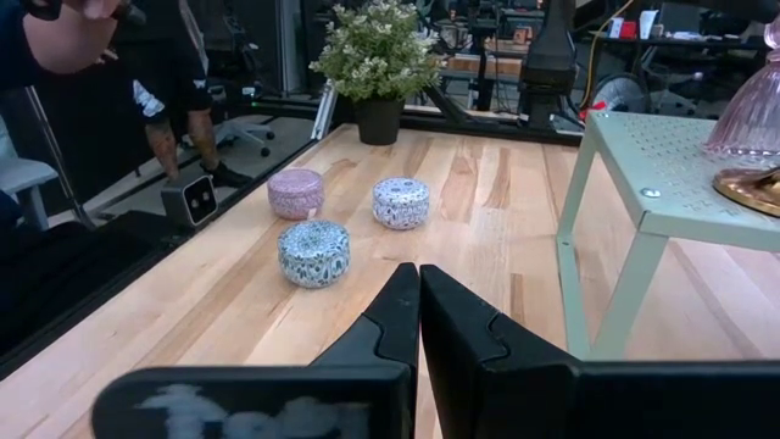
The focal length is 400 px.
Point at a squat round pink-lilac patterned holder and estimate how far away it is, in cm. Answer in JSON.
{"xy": [296, 190], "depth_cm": 42.7}
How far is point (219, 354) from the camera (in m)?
0.28
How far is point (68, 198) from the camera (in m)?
2.14
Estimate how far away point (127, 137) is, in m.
2.62
